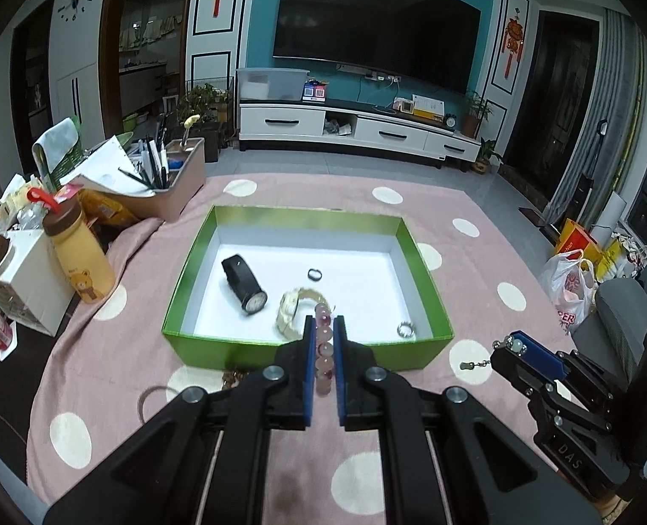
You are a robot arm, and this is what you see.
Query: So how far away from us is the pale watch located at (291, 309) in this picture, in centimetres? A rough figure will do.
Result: 27 cm
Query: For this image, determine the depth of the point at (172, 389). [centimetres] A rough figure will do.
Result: 22 cm
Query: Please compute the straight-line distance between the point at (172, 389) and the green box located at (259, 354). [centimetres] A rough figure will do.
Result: 12 cm
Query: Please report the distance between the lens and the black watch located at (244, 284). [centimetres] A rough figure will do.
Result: 28 cm
